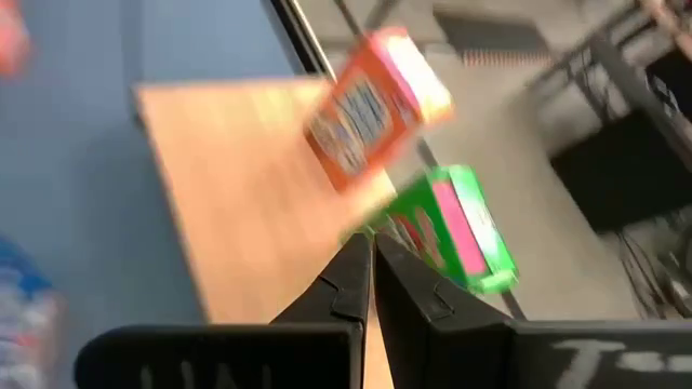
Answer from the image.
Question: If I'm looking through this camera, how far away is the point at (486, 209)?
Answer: 20.6cm

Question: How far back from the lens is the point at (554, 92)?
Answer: 266.6cm

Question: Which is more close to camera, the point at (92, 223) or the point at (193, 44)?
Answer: the point at (92, 223)

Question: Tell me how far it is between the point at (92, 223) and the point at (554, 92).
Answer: 310.9cm

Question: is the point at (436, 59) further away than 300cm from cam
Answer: no

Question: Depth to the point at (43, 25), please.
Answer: 31.2cm

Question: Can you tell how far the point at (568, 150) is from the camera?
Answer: 207.8cm

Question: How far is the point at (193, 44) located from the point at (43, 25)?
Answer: 12.4cm

